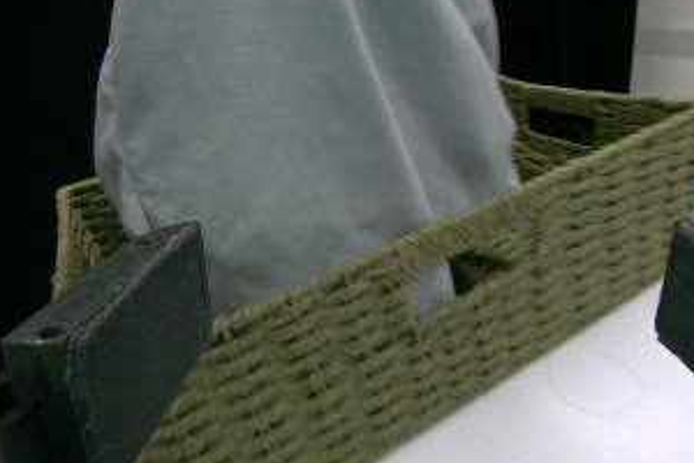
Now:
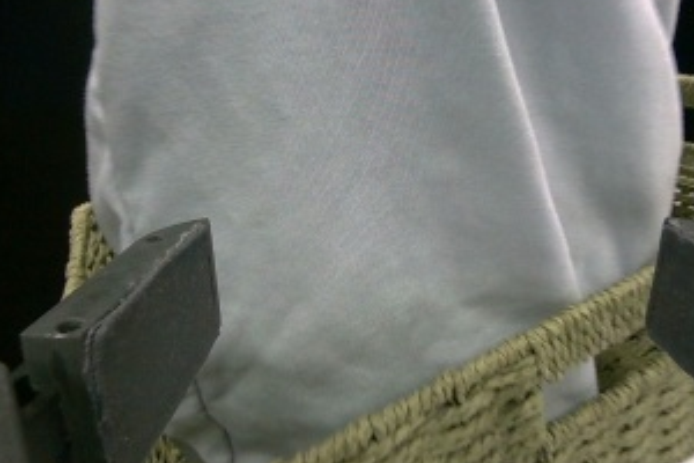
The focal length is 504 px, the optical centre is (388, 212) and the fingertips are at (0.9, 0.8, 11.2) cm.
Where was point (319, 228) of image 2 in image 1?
[254, 166]
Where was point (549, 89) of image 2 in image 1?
[406, 82]
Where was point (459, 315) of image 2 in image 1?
[353, 236]
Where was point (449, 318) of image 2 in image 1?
[346, 238]
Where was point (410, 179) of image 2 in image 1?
[314, 136]
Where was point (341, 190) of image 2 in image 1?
[268, 142]
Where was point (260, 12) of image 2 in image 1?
[216, 30]
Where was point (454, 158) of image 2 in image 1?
[342, 123]
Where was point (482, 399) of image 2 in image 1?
[362, 284]
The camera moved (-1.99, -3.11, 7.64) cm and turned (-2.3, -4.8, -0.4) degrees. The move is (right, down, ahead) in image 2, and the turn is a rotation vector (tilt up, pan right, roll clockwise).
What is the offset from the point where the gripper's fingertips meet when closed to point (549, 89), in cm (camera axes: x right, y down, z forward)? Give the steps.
Match in image 1: (406, 82)
Lens distortion: small
Corrected for the turn = (406, 82) rotated by (2.3, 4.8, 0.4) degrees = (450, 60)
Shift in x = 450 - 549 = -99 px
Pixels from centre = 450 - 388 = 62 px
Depth = (focal length * move right - pixels from centre * move ahead) / shift = (504 * (-1.99) - 62 * 7.64) / (-99) = (-1002.96 - 473.68) / (-99) = -1476.64 / (-99) = 14.9 cm
Right of the camera = (x - centre x) * depth / focal length = (549 - 388) * 14.9 / 504 = 4.8 cm
Down from the camera = (y - centre y) * depth / focal length = (89 - 212) * 14.9 / 504 = -3.6 cm
Offset = (right, down, depth) - fingertips = (4.8, -3.6, 14.9) - (0.9, 0.8, 11.2) = (3.9, -4.4, 3.7) cm
Is that point where the fingertips would close? no
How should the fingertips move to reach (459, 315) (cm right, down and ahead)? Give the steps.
Match in image 1: (353, 236)
Lens distortion: small
Corrected for the turn = (353, 236) rotated by (2.3, 4.8, 0.4) degrees = (395, 216)
Shift in y = 216 - 315 = -99 px
Pixels from centre = 216 - 212 = 4 px
Depth = (focal length * move down - pixels from centre * move ahead) / shift = (504 * (-3.11) - 4 * 7.64) / (-99) = (-1567.44 - 30.56) / (-99) = -1598 / (-99) = 16.1 cm
Right of the camera = (x - centre x) * depth / focal length = (459 - 388) * 16.1 / 504 = 2.3 cm
Down from the camera = (y - centre y) * depth / focal length = (315 - 212) * 16.1 / 504 = 3.3 cm
Offset = (right, down, depth) - fingertips = (2.3, 3.3, 16.1) - (0.9, 0.8, 11.2) = (1.4, 2.5, 4.9) cm
Is that point where the fingertips would close? no
